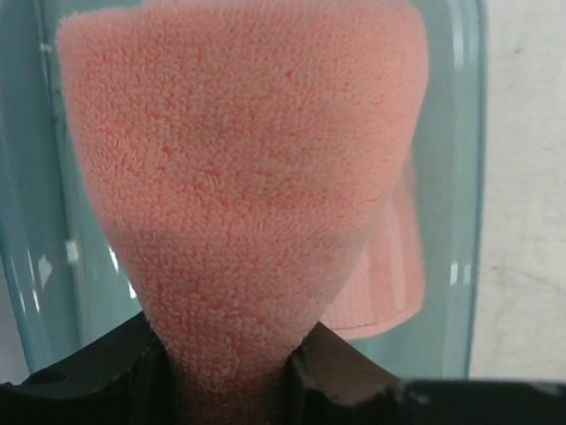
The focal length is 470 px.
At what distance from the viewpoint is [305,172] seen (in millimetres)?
86

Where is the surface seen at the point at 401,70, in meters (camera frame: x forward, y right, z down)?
(0.095, 0.023, -0.028)

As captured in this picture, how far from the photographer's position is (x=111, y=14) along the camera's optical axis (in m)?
0.079

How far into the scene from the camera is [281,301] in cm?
8.7

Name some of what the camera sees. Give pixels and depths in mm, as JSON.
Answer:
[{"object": "rolled pink towel", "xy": [243, 182], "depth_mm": 82}]

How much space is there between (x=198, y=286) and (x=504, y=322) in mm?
330

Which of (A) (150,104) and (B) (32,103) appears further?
(B) (32,103)

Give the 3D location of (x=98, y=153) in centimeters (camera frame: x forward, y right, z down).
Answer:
(8.2, -3.3, -1.0)

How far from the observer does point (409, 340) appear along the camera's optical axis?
13.34 inches

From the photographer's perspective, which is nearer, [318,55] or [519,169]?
[318,55]

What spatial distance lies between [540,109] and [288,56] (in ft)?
0.954

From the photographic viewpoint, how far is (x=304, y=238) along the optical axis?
8.7 centimetres

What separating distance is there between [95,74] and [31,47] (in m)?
0.214

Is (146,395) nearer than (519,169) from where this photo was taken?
Yes

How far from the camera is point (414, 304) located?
26.4 centimetres

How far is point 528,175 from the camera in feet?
1.074

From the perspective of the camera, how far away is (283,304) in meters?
0.087
